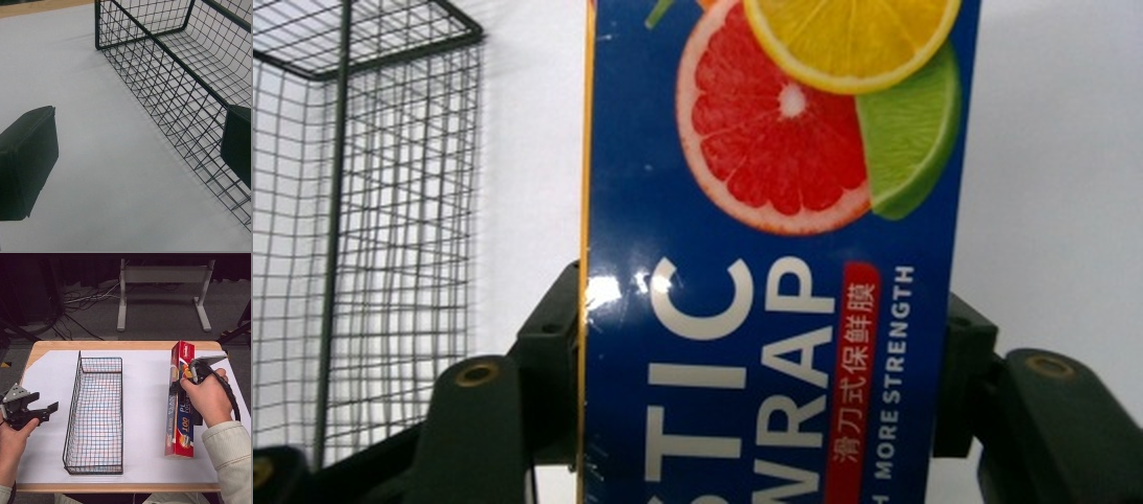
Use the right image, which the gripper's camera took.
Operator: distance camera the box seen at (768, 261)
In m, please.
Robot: Estimated at 0.056 meters.
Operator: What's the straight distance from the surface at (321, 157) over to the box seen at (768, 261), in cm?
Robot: 36.9 centimeters
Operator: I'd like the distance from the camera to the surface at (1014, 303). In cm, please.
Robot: Estimated at 17.6 centimeters.
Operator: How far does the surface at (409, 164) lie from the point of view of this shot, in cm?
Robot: It's about 27.7 centimeters away.
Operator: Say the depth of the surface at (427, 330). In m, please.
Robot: It's about 0.261 meters away.
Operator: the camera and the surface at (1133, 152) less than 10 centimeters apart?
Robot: No.
